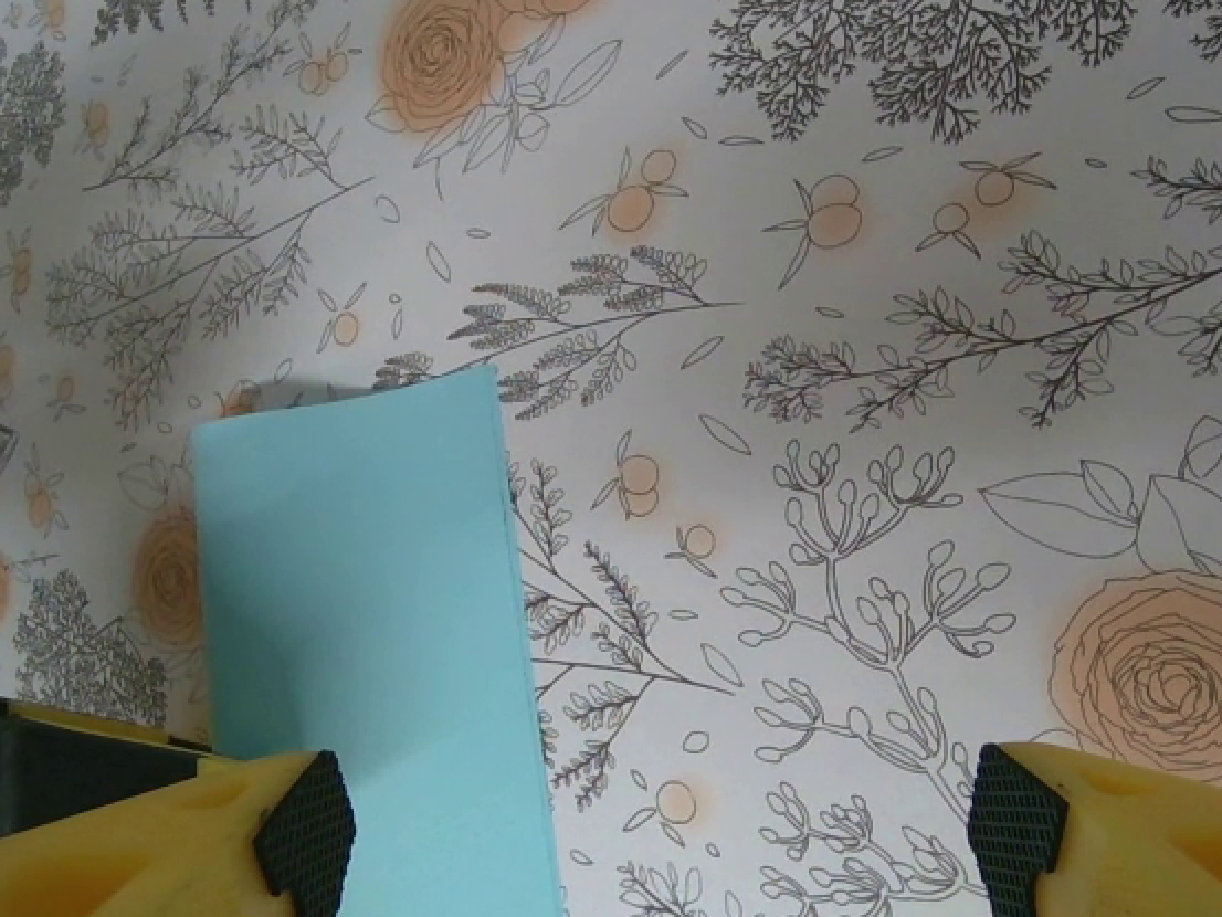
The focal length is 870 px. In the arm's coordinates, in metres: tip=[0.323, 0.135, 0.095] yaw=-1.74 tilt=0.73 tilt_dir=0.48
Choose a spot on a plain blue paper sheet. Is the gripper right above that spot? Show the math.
Plain blue paper sheet: pixel (363, 586)
Going straight down, the gripper lands at: (861, 687)
Gap right in the image ≈ -0.128 m
Gap up in the image ≈ 0.020 m
Image right, in the arm's axes = (cos(yaw), sin(yaw)) = (cos(-1.74), sin(-1.74)) = (-0.168, -0.986)
Image up, in the arm's axes = (-sin(yaw), cos(yaw)) = (0.986, -0.168)
Move = gap right × image right + gap up × image up = -0.128 × (-0.168, -0.986) + 0.020 × (0.986, -0.168) = (0.041, 0.123) m
Goal = tip + move = (0.323, 0.135) + (0.041, 0.123) = (0.364, 0.258) m
Length of the move = √(0.041² + 0.123²) = 0.130 m
Lined up (within 0.02 m)? 0.130 ≥ 0.02, so no
